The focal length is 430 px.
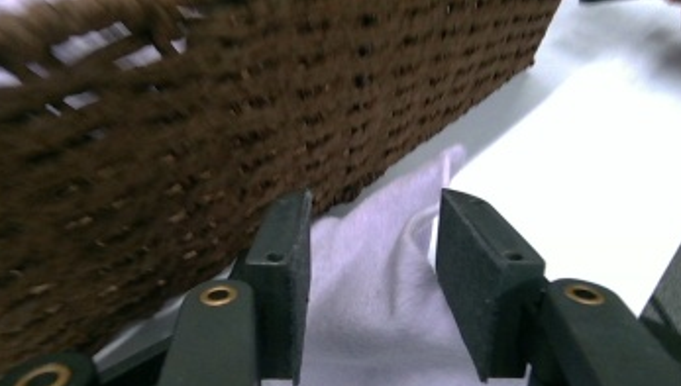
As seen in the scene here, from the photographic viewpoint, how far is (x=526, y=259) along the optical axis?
0.240ft

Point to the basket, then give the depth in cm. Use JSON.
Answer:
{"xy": [159, 134], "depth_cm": 10.7}

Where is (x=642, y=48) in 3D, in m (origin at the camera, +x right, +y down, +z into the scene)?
(0.240, -0.115, 0.342)

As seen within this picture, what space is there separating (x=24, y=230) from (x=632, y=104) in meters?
0.340

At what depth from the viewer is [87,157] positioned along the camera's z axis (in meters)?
0.096

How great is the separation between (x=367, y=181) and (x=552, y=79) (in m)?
0.171

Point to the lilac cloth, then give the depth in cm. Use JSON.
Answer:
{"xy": [377, 328], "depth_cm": 16.1}

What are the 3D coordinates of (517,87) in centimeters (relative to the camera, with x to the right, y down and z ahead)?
(11.8, -7.1, 28.9)

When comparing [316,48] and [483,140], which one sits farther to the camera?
[483,140]

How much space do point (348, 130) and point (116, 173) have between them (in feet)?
0.305

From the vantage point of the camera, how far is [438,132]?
0.251 metres

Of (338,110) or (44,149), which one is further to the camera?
(338,110)

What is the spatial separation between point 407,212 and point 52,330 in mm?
140

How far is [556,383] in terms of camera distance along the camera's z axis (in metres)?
0.067

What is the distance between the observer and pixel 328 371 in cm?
15.6

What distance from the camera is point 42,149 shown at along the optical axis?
0.087 metres

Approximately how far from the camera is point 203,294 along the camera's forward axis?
68 mm

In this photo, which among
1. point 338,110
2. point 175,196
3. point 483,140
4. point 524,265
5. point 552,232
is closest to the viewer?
point 524,265

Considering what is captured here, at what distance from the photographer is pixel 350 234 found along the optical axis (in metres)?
0.186
